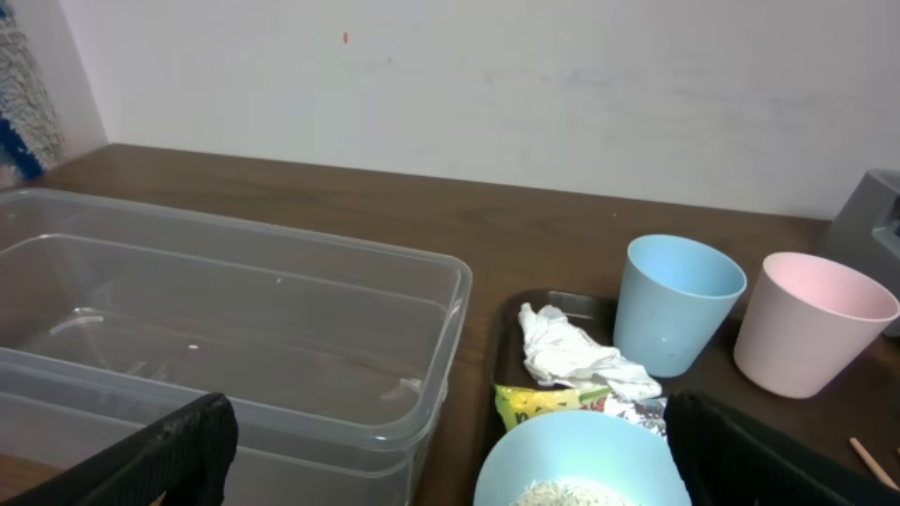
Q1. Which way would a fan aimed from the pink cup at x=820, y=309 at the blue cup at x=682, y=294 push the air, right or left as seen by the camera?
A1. Left.

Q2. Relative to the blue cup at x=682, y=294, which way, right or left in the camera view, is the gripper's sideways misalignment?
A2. Left.

